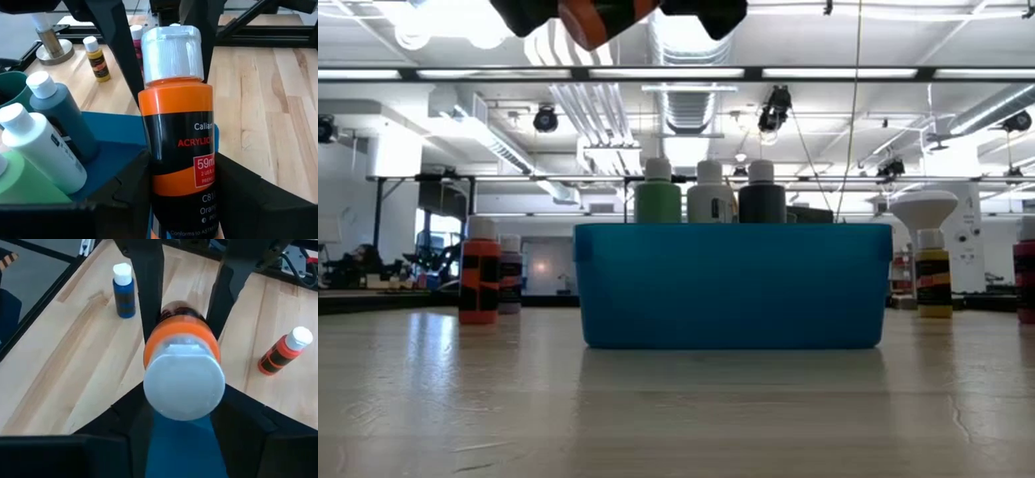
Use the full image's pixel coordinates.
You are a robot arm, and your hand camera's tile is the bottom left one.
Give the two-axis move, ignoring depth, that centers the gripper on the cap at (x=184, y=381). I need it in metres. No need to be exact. 0.00 to the left and 0.02 up
